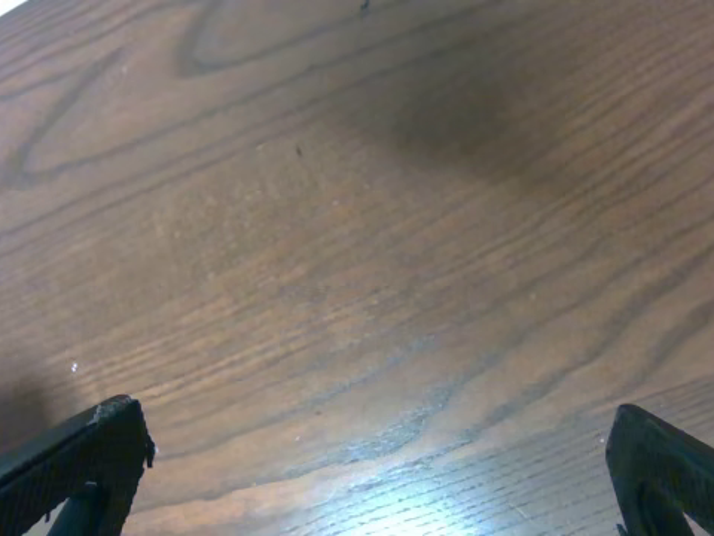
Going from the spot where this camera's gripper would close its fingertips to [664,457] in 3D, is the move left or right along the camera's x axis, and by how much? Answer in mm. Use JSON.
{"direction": "right", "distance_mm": 46}

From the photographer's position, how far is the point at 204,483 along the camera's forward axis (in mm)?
265

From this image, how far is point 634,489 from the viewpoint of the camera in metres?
0.083

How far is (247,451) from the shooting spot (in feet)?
0.853

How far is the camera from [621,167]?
225 millimetres

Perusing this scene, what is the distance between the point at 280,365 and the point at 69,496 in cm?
18.4

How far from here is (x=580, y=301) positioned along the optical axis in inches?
8.88

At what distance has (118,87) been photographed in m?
0.294

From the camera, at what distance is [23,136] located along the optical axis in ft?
1.009

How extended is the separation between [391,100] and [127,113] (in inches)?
6.32

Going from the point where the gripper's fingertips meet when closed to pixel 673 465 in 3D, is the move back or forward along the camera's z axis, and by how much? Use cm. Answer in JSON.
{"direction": "back", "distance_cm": 2.3}

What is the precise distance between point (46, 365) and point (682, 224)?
1.160 ft

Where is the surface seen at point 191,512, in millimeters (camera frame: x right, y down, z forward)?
(-90, 134, 265)

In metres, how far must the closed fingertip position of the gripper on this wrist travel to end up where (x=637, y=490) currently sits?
0.048

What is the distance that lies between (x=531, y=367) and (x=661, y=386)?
2.25 inches

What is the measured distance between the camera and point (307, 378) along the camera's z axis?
0.255 meters

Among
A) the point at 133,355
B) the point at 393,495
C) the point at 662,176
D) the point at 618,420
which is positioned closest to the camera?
the point at 618,420

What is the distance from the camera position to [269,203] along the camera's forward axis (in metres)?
0.266

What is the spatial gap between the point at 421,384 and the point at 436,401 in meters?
0.011

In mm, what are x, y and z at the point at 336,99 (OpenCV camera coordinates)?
(-11, -91, 261)

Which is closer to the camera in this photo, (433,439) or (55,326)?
(433,439)

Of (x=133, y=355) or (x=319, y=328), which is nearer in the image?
(x=319, y=328)

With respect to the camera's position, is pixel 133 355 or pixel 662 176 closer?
pixel 662 176

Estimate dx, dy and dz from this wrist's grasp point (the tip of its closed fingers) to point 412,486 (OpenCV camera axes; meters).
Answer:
(0.025, 0.074, 0.144)

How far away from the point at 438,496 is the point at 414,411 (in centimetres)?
4.2

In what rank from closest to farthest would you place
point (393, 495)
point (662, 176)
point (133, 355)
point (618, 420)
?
point (618, 420), point (662, 176), point (393, 495), point (133, 355)

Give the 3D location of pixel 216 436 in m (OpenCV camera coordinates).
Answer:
(-0.076, 0.092, 0.265)
